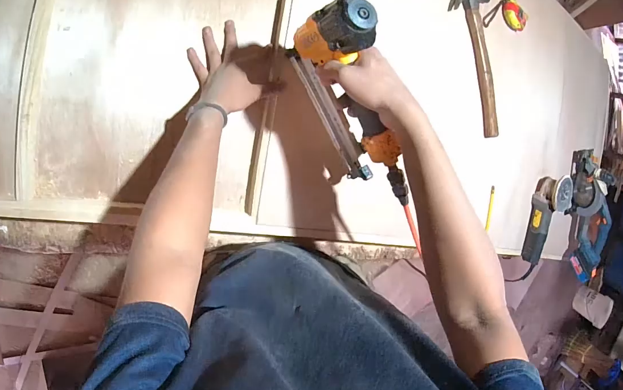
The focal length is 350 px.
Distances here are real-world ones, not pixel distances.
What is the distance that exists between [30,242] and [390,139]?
0.663 meters

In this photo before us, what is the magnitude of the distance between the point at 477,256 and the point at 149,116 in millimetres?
509

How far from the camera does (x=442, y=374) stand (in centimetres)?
29.5

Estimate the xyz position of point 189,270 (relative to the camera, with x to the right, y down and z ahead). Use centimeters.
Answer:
(-12.0, 7.4, 32.4)

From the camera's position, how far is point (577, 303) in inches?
90.33

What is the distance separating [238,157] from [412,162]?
0.323 metres

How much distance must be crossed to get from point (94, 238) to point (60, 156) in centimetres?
18.5

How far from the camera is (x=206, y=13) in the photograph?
1.670 feet

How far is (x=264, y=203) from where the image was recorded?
59.3cm

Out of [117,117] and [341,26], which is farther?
[117,117]

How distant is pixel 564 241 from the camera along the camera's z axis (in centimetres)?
99.1

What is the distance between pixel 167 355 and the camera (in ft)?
0.769

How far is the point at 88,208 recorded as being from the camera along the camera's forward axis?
0.478 meters

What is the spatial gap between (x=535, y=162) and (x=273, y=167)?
29.61 inches

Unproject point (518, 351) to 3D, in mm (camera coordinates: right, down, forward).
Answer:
(214, 142, 279)

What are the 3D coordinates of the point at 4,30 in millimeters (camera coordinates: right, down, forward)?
(-501, -319, 379)

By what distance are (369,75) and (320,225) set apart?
327 mm

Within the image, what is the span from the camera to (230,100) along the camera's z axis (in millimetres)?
483

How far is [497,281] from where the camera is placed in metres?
0.332
